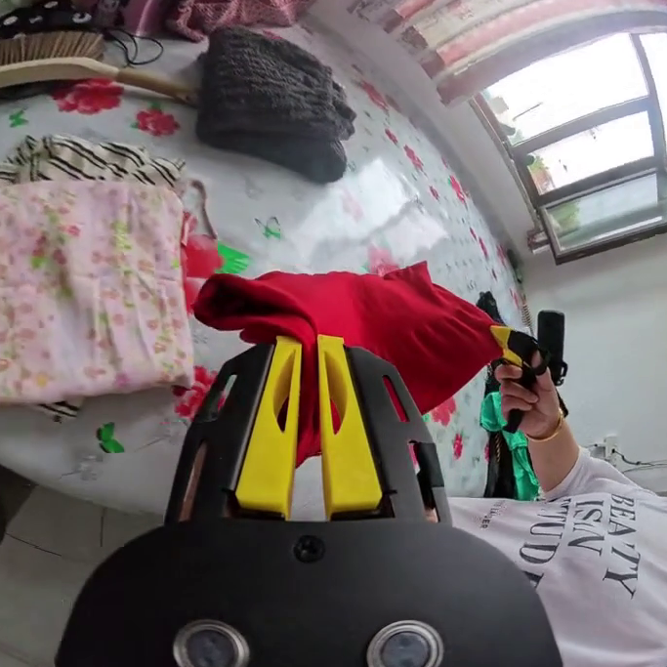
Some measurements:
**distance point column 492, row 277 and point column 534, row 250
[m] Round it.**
1.0

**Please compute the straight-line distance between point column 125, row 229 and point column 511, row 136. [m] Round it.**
2.2

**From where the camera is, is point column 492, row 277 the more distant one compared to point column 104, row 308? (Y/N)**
Y

